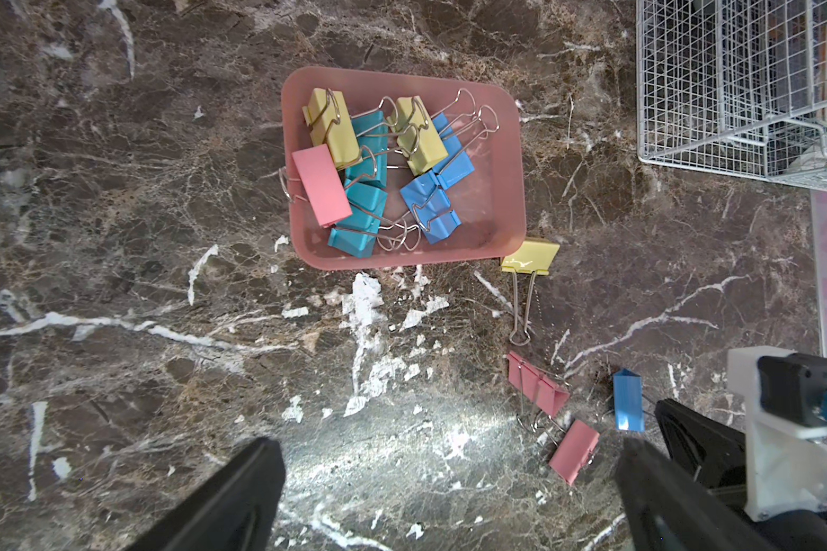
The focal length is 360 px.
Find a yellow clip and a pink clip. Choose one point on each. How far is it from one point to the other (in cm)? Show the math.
Yellow clip: at (332, 132), depth ~ 25.4 cm
Pink clip: at (314, 165), depth ~ 24.9 cm
Gap in the image plane ~ 2.6 cm
Depth gap = 25.4 - 24.9 = 0.5 cm
Total distance = sqrt(gap in the image plane**2 + depth gap**2) = sqrt(2.6**2 + 0.5**2) = 2.6 cm
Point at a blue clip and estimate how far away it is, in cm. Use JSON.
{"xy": [625, 379], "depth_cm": 36.7}
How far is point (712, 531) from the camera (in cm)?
6.7
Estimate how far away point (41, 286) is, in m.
0.223
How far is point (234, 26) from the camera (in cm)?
26.5
